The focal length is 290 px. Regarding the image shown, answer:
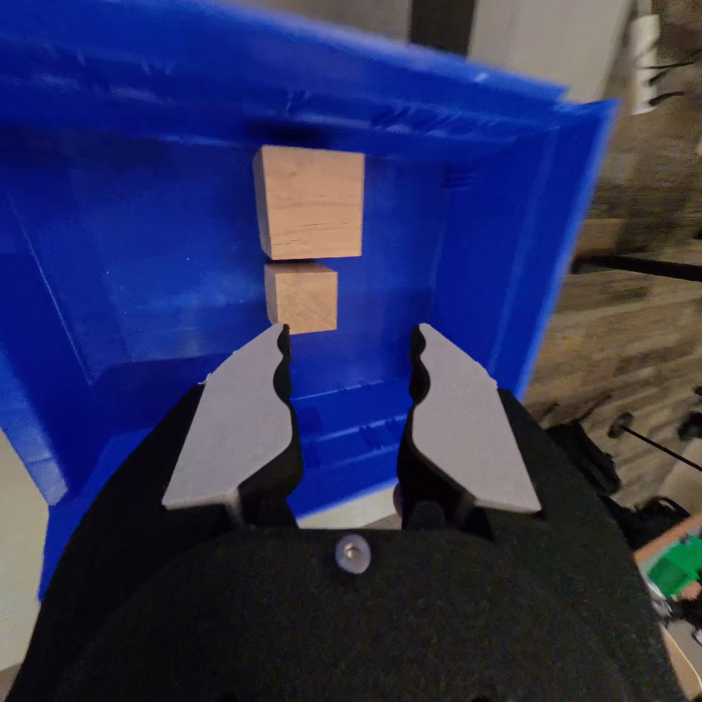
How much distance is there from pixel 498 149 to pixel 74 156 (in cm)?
23.6

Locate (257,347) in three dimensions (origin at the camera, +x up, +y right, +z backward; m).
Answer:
(0.001, -0.034, -0.107)

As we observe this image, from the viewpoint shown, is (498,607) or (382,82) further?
(382,82)

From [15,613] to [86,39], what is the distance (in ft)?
1.302

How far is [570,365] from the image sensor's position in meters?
1.741

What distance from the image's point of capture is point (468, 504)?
0.203 feet

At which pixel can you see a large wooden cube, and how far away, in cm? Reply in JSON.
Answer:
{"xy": [311, 201], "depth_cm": 15.1}

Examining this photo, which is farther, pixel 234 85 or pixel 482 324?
pixel 482 324

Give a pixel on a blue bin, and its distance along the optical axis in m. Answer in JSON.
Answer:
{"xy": [133, 228], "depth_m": 0.169}

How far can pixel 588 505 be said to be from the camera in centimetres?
6.1

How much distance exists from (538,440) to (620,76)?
1.683 metres

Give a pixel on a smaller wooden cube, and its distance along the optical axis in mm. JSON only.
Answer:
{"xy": [304, 298], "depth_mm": 182}

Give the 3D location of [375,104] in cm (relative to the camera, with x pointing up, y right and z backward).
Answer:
(10.5, 1.0, -12.5)

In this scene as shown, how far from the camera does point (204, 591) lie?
4.5 centimetres

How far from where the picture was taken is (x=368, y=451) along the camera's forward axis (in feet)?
0.696

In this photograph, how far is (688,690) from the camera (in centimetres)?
128.5

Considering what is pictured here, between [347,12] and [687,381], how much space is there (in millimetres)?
3753

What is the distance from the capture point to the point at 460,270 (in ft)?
0.753

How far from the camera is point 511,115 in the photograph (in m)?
0.140

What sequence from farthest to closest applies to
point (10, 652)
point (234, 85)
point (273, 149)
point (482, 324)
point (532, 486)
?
1. point (10, 652)
2. point (482, 324)
3. point (273, 149)
4. point (234, 85)
5. point (532, 486)
